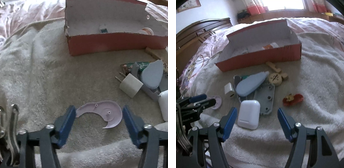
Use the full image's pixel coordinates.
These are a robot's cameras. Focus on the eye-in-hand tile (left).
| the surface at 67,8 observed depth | 22.7 centimeters |
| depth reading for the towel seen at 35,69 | 17.8 centimeters |
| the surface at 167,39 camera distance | 17.6 centimeters |
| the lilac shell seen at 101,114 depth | 13.9 centimeters |
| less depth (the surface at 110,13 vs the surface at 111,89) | The surface at 111,89 |
